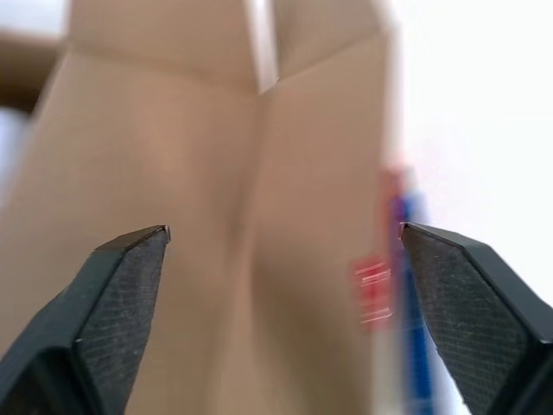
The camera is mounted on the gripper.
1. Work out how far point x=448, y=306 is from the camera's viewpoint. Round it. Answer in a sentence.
The depth is 8 cm.
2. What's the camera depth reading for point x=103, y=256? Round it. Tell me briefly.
7 cm, roughly.
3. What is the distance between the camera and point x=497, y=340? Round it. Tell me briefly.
Close to 6 cm.
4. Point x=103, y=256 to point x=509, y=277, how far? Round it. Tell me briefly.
Just about 8 cm.
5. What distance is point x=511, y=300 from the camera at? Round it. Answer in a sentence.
I'd say 6 cm.
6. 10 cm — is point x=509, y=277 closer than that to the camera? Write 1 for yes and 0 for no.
1
